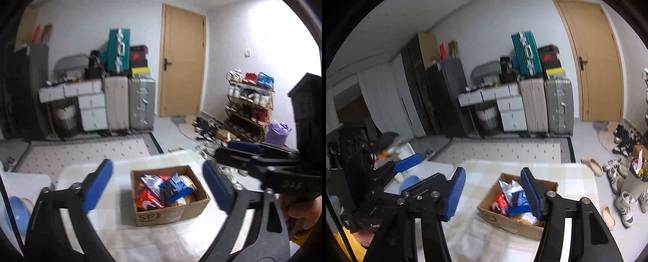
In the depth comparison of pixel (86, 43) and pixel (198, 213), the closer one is pixel (198, 213).
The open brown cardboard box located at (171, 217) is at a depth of 284 mm.
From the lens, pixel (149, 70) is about 1719 mm away.
